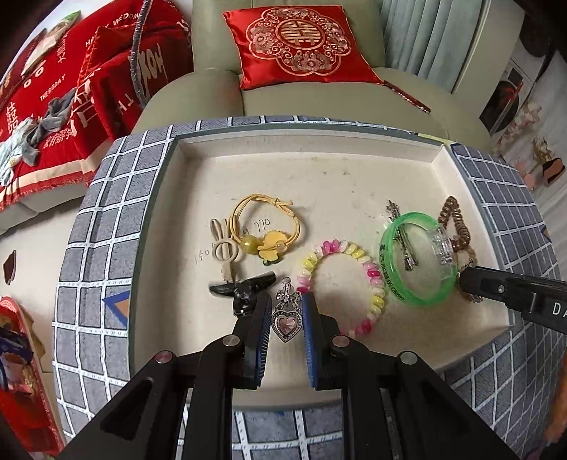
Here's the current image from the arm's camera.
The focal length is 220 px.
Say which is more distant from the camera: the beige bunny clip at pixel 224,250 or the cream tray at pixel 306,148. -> the cream tray
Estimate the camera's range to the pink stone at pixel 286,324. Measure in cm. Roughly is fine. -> around 12cm
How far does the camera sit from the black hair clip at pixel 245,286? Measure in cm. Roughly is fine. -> around 13cm
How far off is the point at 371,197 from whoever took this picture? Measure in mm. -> around 185mm
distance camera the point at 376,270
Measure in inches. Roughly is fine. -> around 6in
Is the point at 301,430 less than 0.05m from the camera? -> no
